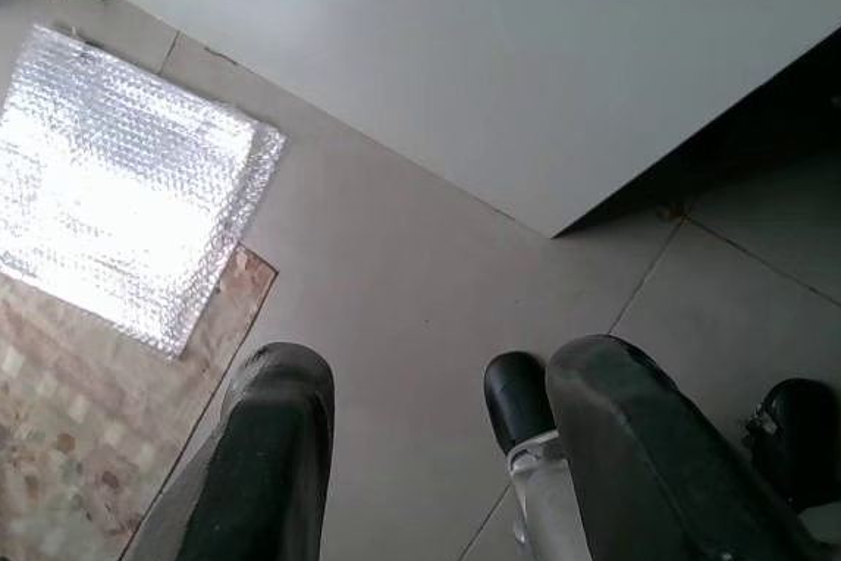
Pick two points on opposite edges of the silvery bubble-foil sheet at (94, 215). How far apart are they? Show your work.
True size ≈ 29.0 cm
Endpoints: (55, 296), (162, 80)
Size in pixels = √((162 - 55)² + (296 - 80)²) = 241 px
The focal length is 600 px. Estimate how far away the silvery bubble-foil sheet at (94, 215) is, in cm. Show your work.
Depth = focal length × true size / size in pixels = 600 × 29.0 / 241 = 72.2 cm
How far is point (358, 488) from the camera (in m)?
0.70
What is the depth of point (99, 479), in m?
0.75
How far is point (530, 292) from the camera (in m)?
0.66
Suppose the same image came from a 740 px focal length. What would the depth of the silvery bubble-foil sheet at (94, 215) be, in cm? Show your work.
Depth = focal length × true size / size in pixels = 740 × 29.0 / 241 = 89.0 cm
